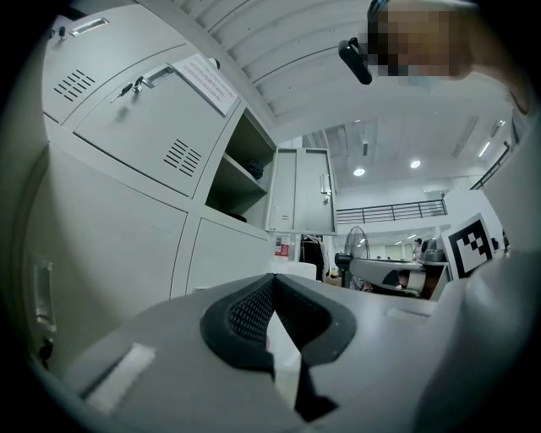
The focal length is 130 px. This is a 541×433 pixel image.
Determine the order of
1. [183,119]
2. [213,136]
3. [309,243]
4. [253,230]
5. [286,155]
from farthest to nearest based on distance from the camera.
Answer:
[309,243] → [286,155] → [253,230] → [213,136] → [183,119]

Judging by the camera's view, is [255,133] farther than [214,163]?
Yes

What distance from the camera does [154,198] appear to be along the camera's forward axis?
0.167 meters

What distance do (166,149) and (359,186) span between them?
22.173 feet

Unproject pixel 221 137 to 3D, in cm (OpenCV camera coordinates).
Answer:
(-13.4, -20.6, 29.9)

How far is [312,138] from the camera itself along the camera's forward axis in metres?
3.381

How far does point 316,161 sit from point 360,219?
577.8cm

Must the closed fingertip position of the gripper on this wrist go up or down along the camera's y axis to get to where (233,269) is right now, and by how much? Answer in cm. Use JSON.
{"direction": "down", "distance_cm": 8.8}

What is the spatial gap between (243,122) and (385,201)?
6417mm

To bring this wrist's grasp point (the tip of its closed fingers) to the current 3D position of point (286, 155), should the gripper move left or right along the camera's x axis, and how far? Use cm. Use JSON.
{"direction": "right", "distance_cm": 6.3}

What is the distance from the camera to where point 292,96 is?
1.029m

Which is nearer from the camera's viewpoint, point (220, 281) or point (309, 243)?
point (220, 281)

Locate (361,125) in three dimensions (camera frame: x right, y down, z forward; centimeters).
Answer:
(273.8, -271.9, 296.3)

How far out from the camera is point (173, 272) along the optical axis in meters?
0.182

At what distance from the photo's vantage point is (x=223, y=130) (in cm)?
30.4

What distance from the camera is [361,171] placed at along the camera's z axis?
447.4 centimetres

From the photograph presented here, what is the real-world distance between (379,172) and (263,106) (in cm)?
558.2

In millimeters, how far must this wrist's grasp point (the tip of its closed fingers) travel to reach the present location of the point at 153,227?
211

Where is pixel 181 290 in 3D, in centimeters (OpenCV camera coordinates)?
(-16.9, 14.3, 18.7)

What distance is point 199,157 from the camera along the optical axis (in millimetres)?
244

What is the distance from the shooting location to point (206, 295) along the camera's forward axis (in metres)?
0.068

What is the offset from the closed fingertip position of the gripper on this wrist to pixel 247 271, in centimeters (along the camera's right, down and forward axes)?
(-7.9, 11.2, 23.2)

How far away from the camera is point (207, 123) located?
0.258 m

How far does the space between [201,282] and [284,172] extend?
48.6 centimetres

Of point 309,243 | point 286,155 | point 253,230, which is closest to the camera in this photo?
point 253,230

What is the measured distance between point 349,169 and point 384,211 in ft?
7.887
